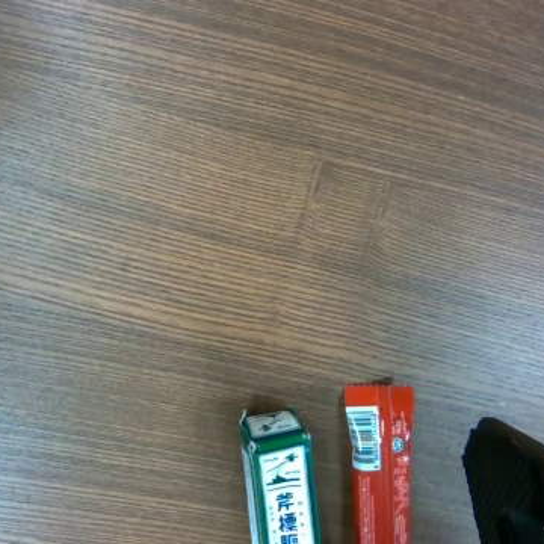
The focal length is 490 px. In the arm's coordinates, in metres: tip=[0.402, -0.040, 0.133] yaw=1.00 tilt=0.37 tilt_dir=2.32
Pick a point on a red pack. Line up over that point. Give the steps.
Red pack: at (378, 402)
Going straight down, the gripper lands at: (194, 313)
Offset right in the image ≈ 0.093 m
Offset up in the image ≈ -0.045 m
Image right, in the arm's axes = (cos(yaw), sin(yaw)) = (cos(1.00), sin(1.00)) = (0.540, 0.841)
Image up, in the arm's axes = (-sin(yaw), cos(yaw)) = (-0.841, 0.540)
Move = offset right · image right + offset up · image up = 0.093 · (0.540, 0.841) + (-0.045) · (-0.841, 0.540) = (0.088, 0.054) m
New position = tip + move = (0.402, -0.040) + (0.088, 0.054) = (0.490, 0.014) m
Length of the move = √(0.088² + 0.054²) = 0.103 m
Lined up before the move (within 0.02 m)? 0.103 ≥ 0.02, so no
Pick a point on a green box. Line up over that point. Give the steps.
Green box: at (277, 440)
Going straight down, the gripper lands at: (194, 313)
Offset right in the image ≈ 0.037 m
Offset up in the image ≈ -0.054 m
Image right, in the arm's axes = (cos(yaw), sin(yaw)) = (cos(1.00), sin(1.00)) = (0.540, 0.841)
Image up, in the arm's axes = (-sin(yaw), cos(yaw)) = (-0.841, 0.540)
Move = offset right · image right + offset up · image up = 0.037 · (0.540, 0.841) + (-0.054) · (-0.841, 0.540) = (0.065, 0.002) m
New position = tip + move = (0.402, -0.040) + (0.065, 0.002) = (0.467, -0.038) m
Length of the move = √(0.065² + 0.002²) = 0.065 m
Lined up before the move (within 0.02 m)? 0.065 ≥ 0.02, so no
